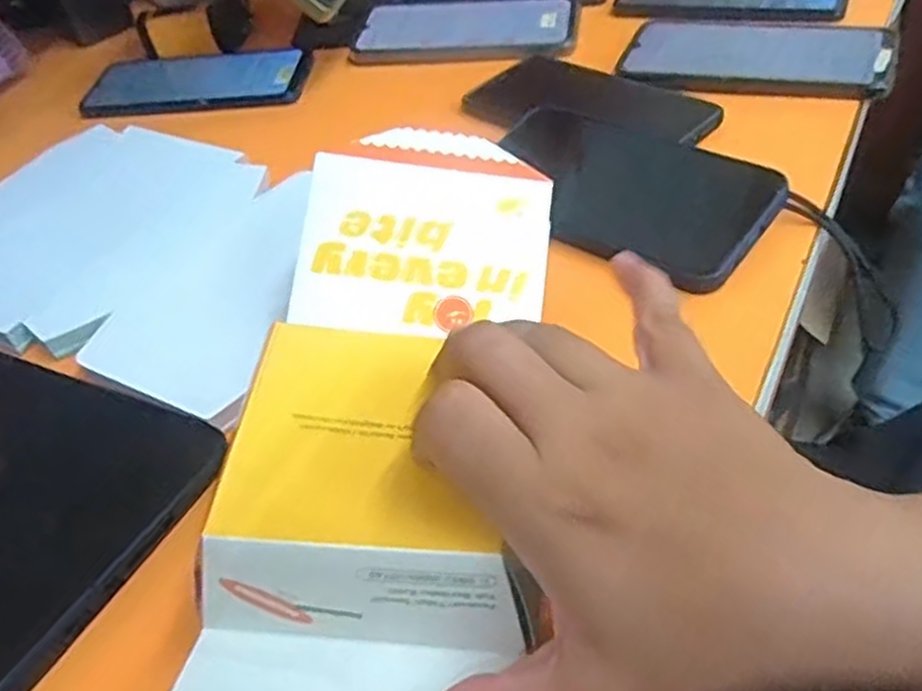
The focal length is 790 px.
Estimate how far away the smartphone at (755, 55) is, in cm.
51.8
